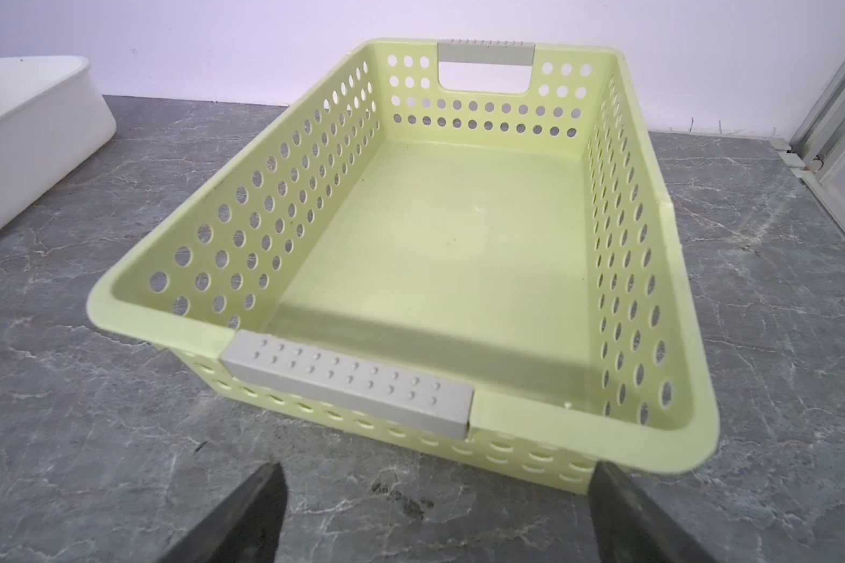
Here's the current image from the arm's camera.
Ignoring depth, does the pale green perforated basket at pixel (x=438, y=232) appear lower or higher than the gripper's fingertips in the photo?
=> higher
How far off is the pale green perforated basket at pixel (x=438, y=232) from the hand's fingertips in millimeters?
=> 190
